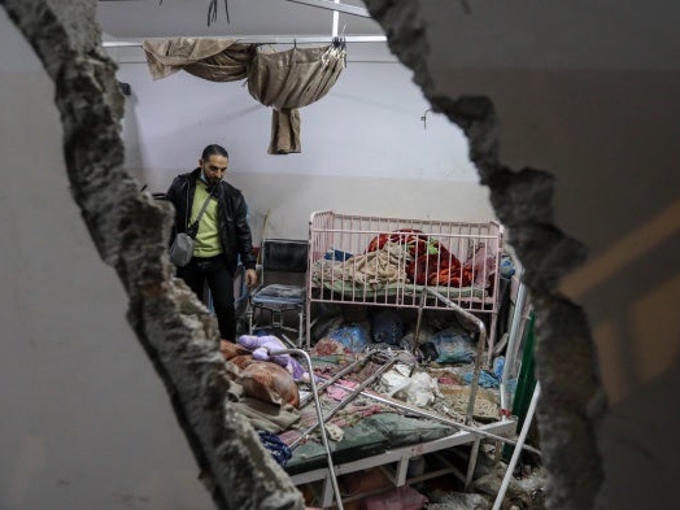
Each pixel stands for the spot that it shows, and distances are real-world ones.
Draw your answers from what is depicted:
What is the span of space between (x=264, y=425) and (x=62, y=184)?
6.11 feet

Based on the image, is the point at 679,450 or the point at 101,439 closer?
the point at 679,450

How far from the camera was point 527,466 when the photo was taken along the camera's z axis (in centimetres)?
340

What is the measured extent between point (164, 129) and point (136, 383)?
5434 mm

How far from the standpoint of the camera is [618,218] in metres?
0.85

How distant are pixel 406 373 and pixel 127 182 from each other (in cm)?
298

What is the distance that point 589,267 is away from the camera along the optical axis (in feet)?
2.88

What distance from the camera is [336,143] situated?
5.59m

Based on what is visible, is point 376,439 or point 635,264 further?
point 376,439

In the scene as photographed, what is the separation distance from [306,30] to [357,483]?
471 cm

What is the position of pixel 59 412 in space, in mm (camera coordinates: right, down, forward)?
(-739, 414, 1257)

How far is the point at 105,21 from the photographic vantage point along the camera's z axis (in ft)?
18.6

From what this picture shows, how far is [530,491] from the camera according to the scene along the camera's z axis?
315cm

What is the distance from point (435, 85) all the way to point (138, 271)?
0.78 metres

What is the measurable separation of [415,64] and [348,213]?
4796 mm

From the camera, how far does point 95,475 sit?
127cm

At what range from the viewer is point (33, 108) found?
1.10 metres

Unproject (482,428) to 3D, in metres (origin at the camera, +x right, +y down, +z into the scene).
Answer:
(0.87, 1.07, 2.82)

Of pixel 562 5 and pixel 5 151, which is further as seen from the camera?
pixel 5 151

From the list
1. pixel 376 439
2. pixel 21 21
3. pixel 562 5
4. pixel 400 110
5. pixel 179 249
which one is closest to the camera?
pixel 562 5

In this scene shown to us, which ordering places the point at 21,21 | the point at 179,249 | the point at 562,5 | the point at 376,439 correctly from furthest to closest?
the point at 179,249 > the point at 376,439 > the point at 21,21 > the point at 562,5

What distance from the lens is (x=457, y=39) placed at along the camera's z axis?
0.86 meters

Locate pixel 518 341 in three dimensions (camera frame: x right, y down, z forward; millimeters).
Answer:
(1438, 700, 3686)
